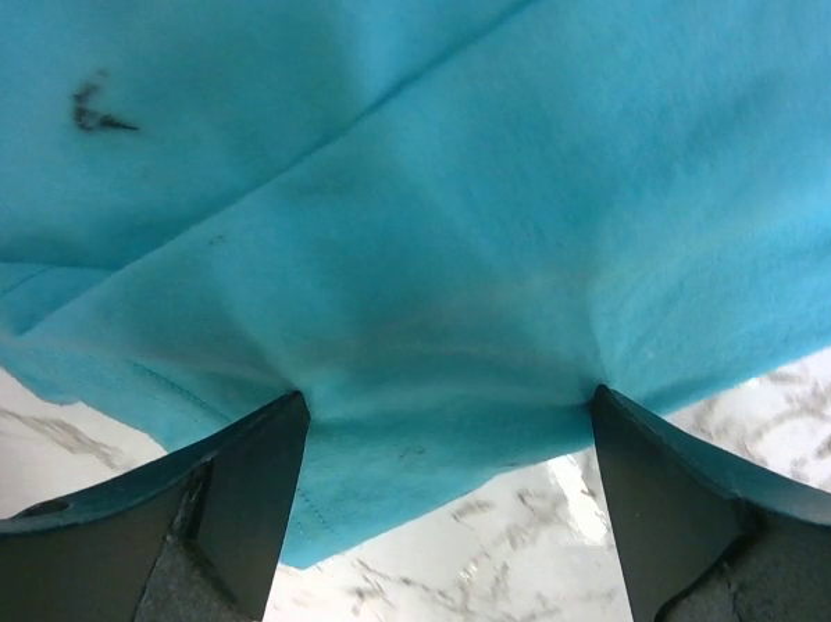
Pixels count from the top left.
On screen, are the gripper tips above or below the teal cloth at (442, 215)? below
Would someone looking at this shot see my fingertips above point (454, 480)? yes
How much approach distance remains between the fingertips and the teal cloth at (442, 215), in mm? 16 mm
